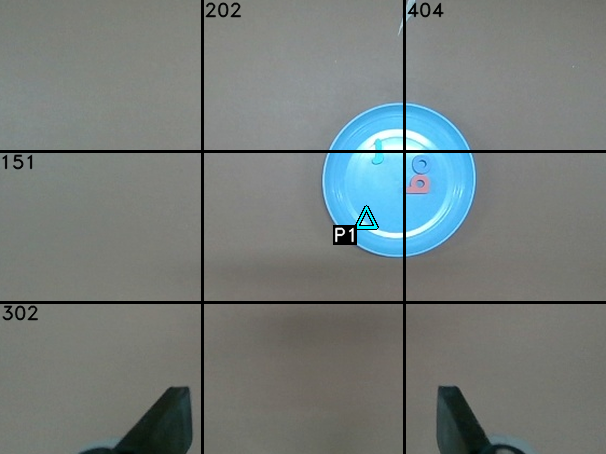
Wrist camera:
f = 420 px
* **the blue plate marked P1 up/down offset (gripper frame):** up: 5 centimeters
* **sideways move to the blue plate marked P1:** right: 4 centimeters
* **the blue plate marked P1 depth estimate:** 56 centimeters
